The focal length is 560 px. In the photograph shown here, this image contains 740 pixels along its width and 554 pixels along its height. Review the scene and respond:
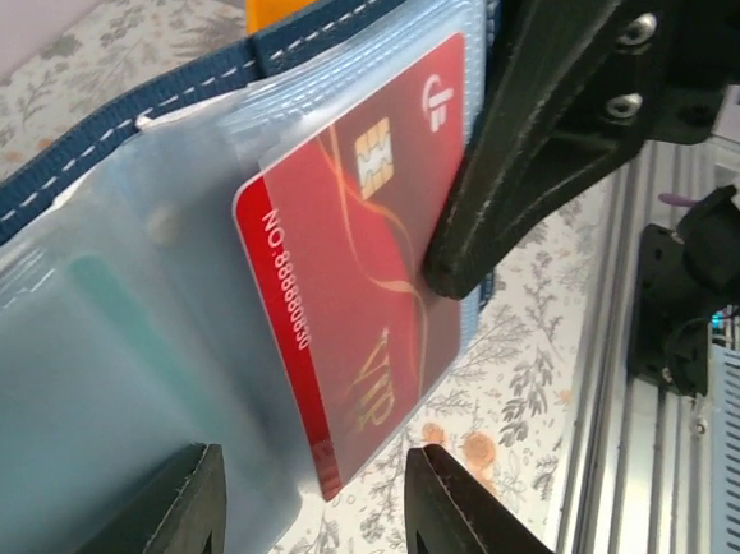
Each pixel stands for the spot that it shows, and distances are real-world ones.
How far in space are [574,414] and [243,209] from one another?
50.4 cm

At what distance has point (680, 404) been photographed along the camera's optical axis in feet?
1.770

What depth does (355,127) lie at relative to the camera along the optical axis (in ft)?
0.264

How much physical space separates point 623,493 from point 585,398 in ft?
0.271

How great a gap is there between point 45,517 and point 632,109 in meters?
0.143

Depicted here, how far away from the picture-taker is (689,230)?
1.685ft

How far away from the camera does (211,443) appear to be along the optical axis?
8.8 cm

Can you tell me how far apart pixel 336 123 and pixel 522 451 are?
0.461 metres

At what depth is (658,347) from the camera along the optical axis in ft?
1.830

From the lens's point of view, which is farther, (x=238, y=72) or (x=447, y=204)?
(x=447, y=204)

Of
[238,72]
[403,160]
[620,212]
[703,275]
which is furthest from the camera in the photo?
[620,212]

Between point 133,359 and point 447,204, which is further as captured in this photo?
point 447,204

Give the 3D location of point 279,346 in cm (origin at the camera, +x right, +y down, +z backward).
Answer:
(-1.5, 1.1, -8.7)

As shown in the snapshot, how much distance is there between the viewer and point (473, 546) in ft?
0.203

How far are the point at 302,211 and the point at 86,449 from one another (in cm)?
4.4

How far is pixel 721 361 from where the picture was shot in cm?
57.6

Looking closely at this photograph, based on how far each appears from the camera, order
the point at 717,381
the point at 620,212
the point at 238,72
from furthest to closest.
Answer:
the point at 620,212, the point at 717,381, the point at 238,72

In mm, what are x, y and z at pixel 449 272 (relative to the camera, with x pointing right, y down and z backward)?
(15, -1, -110)

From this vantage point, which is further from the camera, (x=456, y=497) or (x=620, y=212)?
(x=620, y=212)

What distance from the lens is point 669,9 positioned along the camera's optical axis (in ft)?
0.387

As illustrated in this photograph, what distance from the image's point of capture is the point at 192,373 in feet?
0.268

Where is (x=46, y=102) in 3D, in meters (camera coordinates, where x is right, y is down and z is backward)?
(-0.374, -0.202, -0.597)
